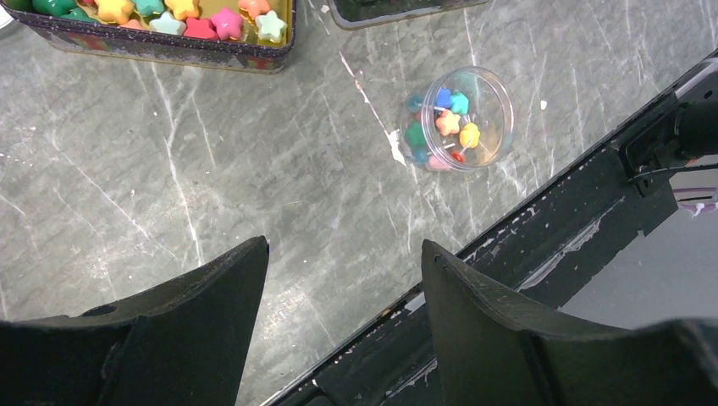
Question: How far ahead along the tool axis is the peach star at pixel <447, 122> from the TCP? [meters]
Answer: about 0.187 meters

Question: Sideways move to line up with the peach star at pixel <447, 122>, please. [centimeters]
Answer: right by 8.5 centimeters

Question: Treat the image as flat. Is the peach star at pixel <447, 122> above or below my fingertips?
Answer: above

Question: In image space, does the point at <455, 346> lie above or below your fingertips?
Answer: below

